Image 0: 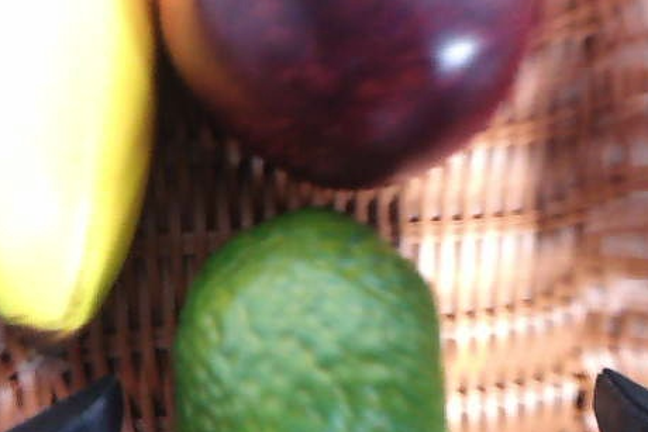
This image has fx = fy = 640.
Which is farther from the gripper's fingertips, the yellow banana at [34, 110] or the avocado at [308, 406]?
yellow banana
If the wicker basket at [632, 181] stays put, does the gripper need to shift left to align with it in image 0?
no
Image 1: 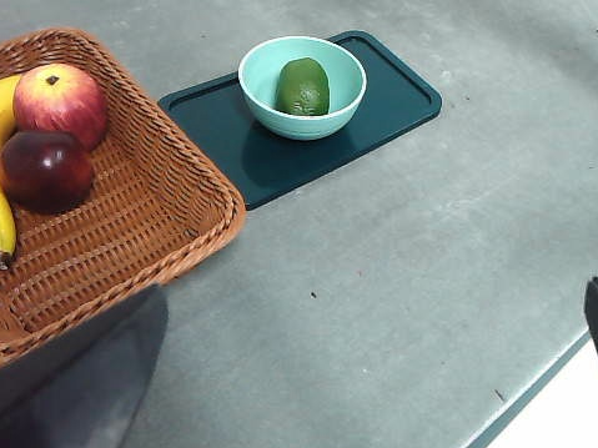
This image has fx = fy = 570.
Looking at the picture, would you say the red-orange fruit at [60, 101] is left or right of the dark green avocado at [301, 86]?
left
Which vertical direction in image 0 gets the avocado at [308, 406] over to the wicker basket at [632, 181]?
up
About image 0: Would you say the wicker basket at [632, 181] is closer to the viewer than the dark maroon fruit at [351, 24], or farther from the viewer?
farther
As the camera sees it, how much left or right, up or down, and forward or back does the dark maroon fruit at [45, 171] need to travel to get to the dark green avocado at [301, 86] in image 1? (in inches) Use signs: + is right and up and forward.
[6.8, 3.1, 4.8]
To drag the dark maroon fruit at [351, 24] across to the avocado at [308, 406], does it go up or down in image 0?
down
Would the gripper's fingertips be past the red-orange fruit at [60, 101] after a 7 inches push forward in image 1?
no
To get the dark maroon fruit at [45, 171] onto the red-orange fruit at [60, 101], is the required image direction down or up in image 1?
up
